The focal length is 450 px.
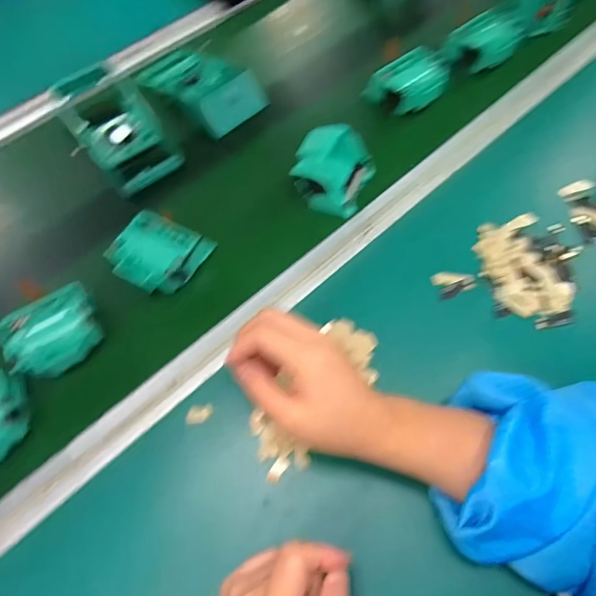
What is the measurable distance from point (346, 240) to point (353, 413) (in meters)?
0.216

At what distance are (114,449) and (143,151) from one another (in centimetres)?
35.4

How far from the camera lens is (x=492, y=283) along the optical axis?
1.467ft

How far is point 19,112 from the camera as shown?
0.627 meters

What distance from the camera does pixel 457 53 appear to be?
0.575 m

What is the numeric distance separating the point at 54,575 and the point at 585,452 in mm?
395

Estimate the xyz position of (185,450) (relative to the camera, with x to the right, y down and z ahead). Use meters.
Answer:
(-0.097, 0.131, 0.386)

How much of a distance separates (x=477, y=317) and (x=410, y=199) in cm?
16.7

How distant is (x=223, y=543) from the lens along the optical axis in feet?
1.167

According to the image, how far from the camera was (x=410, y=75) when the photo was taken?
0.543m

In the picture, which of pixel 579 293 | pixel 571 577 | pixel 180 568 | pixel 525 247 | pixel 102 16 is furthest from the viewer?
pixel 102 16

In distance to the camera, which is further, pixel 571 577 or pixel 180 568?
pixel 180 568

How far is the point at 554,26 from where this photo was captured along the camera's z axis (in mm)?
614

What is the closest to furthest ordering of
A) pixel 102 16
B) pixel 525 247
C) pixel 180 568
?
pixel 180 568
pixel 525 247
pixel 102 16

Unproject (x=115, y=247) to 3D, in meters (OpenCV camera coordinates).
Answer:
(-0.181, -0.050, 0.445)

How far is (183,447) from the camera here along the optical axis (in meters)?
0.387

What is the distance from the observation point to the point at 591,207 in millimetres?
481

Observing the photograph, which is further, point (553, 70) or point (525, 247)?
point (553, 70)

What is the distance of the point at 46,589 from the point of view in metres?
0.337

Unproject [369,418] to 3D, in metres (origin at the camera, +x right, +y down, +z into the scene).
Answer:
(0.052, 0.087, 0.325)

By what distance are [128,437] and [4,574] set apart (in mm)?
125

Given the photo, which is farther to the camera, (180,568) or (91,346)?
(91,346)

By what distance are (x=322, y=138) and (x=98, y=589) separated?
447 mm
